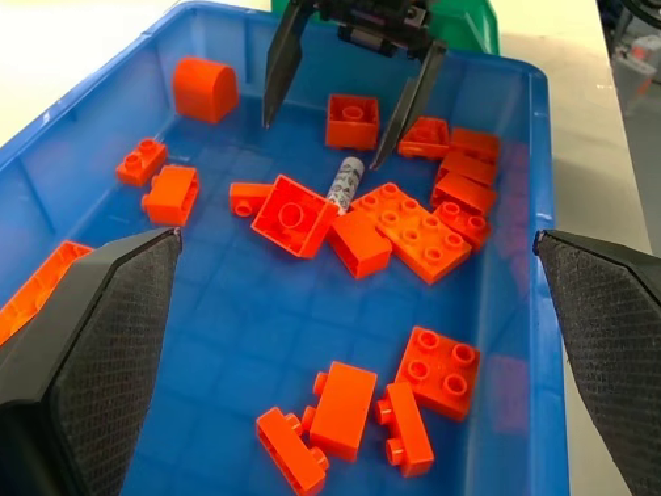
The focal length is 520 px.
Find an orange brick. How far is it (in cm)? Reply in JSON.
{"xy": [333, 424], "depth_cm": 18.7}
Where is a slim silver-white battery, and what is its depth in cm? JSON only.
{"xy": [348, 177], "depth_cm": 28.6}
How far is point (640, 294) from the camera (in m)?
0.07
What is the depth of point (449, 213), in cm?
26.9
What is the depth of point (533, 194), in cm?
22.4
